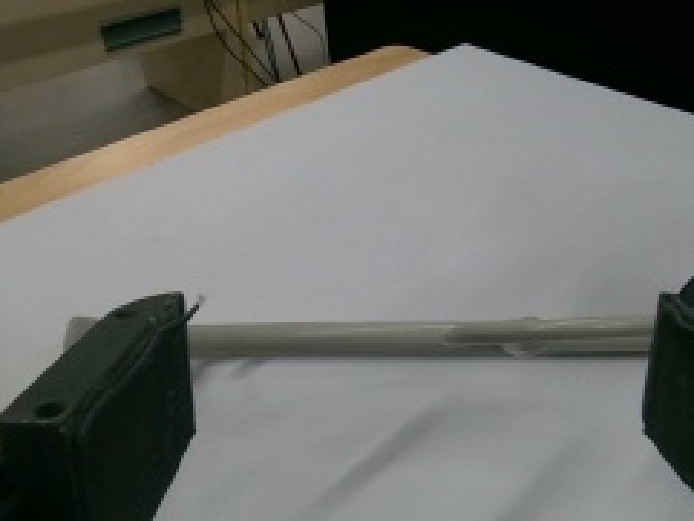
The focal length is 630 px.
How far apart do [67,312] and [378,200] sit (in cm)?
21.7

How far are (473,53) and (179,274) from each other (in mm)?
445

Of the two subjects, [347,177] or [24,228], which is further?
[347,177]

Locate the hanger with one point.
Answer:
[390, 338]

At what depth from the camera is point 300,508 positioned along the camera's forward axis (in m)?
0.257

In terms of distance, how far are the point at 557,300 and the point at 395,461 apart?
0.487ft

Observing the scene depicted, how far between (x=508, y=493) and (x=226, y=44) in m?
1.649

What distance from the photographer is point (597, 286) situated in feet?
1.220

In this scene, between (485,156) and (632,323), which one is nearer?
(632,323)

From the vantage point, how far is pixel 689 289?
0.813ft

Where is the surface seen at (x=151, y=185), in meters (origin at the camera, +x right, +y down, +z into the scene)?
(-0.145, -0.055, 0.469)

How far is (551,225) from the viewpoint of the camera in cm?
42.2

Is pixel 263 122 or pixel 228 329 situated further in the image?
pixel 263 122

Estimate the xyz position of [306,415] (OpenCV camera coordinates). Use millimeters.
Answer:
(-19, 75, 297)

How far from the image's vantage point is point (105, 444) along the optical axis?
7.0 centimetres

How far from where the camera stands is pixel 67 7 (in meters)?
1.390

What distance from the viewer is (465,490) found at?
0.862 feet

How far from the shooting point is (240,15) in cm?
165.4
